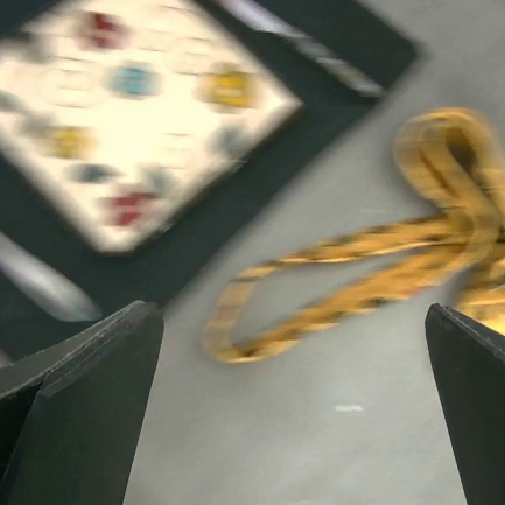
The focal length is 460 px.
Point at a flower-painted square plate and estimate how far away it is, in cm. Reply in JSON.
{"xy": [120, 100], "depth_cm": 39.7}
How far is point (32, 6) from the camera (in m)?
0.417
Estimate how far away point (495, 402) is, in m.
0.098
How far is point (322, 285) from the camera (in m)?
0.393
